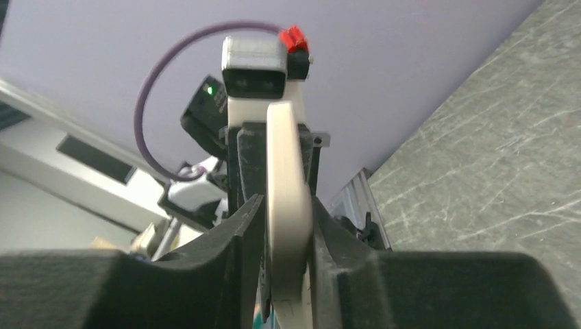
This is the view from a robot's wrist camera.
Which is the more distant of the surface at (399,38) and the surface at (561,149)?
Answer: the surface at (399,38)
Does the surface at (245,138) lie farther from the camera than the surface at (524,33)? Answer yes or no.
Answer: no
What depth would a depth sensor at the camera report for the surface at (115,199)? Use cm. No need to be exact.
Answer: roughly 302 centimeters
